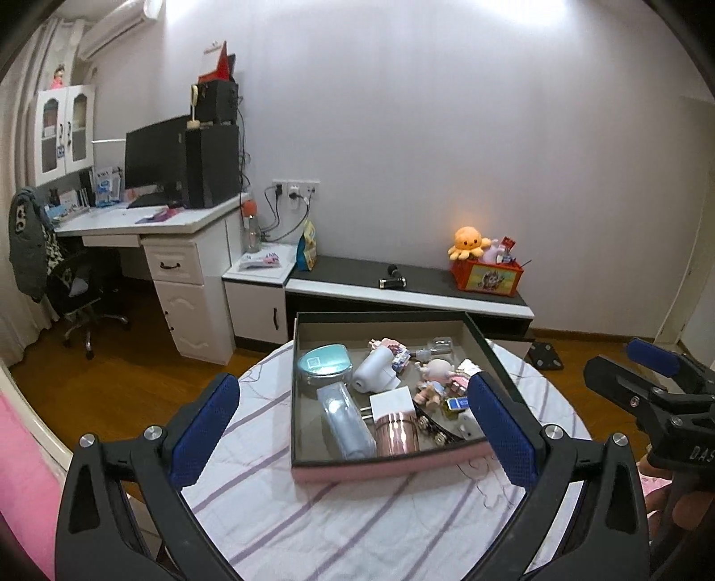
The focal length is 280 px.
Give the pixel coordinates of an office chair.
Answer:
[76,286]

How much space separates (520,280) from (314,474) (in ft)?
5.312

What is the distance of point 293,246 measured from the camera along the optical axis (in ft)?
4.662

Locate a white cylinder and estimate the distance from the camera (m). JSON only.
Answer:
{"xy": [376, 371], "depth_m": 0.329}

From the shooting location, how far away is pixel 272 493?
0.222 metres

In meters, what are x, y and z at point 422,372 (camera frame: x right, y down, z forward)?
(0.096, 0.105, 0.350)

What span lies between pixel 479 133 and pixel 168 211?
4.939ft

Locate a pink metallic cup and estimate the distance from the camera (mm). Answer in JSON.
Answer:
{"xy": [396, 434], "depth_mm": 260}

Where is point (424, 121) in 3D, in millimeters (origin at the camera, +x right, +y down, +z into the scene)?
(346, -804, 1072)

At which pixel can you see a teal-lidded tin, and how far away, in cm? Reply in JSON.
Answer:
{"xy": [324, 362], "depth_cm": 34.9}

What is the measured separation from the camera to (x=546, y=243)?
1291mm

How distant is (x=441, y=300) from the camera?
1164mm

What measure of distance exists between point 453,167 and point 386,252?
0.566m

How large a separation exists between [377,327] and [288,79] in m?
1.270

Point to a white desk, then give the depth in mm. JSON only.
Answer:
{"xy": [148, 229], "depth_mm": 867}

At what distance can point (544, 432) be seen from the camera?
62 mm

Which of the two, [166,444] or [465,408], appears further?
[465,408]

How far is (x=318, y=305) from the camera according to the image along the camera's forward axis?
119.1cm

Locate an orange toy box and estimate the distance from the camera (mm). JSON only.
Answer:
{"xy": [487, 275], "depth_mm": 1206}

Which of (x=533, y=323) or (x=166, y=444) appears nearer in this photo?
(x=166, y=444)

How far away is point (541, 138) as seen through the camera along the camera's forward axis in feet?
3.282

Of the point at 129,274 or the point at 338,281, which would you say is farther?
the point at 129,274

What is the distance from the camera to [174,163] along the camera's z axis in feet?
3.569
